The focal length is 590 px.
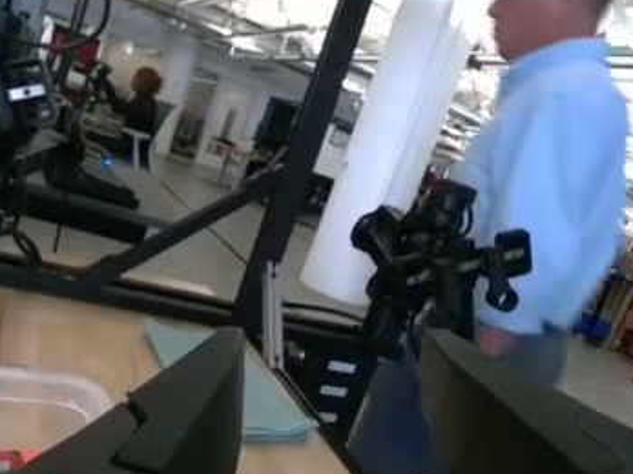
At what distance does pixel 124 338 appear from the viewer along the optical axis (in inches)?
21.47

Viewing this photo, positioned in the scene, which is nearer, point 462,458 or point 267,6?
point 462,458

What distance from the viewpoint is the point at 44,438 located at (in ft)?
1.137

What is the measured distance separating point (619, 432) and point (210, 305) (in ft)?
2.113

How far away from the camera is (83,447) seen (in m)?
0.061

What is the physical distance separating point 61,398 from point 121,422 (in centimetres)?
36.1

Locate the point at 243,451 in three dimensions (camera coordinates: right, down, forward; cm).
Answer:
(-5.3, 15.4, 41.8)

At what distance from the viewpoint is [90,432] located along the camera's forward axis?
2.53 inches

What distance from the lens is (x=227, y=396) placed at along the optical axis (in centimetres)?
8.1

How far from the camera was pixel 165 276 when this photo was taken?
2.341 feet

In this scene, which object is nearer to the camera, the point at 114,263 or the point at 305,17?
the point at 114,263

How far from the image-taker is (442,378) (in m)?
0.095

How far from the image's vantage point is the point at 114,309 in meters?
0.599

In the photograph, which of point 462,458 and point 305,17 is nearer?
point 462,458

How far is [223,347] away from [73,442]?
3.4cm

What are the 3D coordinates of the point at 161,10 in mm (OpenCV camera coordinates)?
(-1093, -1593, 4113)

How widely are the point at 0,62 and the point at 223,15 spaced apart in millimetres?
4028

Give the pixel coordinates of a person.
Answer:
(549, 172)
